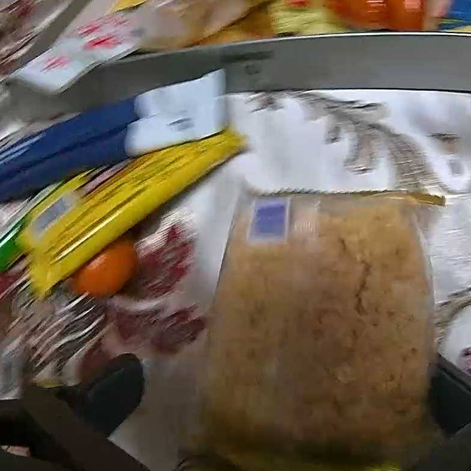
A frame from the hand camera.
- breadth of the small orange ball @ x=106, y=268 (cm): 1.8
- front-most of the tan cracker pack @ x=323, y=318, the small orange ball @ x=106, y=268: tan cracker pack
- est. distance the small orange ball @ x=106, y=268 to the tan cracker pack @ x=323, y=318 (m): 0.096
